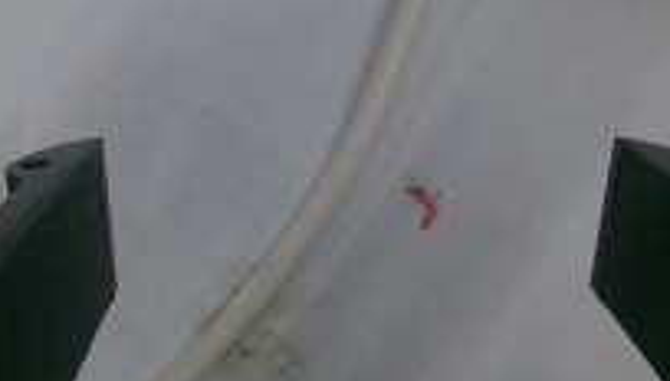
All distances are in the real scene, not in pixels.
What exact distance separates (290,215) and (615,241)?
0.080 metres

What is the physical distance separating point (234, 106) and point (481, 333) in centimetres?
8.1

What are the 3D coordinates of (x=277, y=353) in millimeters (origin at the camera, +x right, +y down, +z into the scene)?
(-14, 39, 170)

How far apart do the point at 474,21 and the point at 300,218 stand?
0.212 feet

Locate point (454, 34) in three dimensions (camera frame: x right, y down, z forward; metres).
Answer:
(0.029, -0.038, 0.177)

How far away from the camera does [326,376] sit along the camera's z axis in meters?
0.170

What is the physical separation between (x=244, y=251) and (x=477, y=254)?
56 mm

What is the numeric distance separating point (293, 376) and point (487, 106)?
0.080 meters

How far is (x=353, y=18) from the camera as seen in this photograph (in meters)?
0.178

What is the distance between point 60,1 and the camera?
7.05 inches

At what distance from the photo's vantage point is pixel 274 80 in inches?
6.95

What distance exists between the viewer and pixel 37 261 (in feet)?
0.271

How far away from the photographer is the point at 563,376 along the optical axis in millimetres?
169

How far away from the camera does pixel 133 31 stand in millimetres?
178

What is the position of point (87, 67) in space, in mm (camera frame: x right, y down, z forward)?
(-63, -31, 178)

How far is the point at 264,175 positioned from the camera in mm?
174

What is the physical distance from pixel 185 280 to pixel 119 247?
0.018 metres

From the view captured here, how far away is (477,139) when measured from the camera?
0.573 feet
